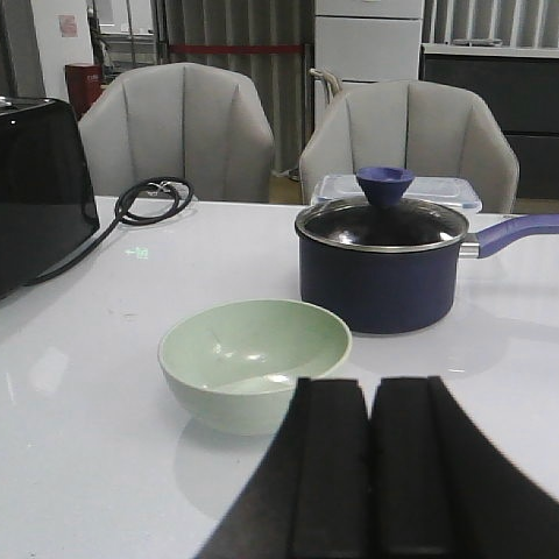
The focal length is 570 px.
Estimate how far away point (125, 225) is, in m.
0.815
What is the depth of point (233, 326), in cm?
48.0
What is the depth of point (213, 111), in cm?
153.7
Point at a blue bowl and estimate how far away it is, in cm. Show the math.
Position in the image: (383, 185)
Endpoints: (360, 187), (408, 187)
Size in pixels = 408 − 360 = 48 px
Real size ≈ 4.6 cm
Depth = focal length × real size ÷ size in pixels = 570 × 4.6 ÷ 48 = 54.6 cm
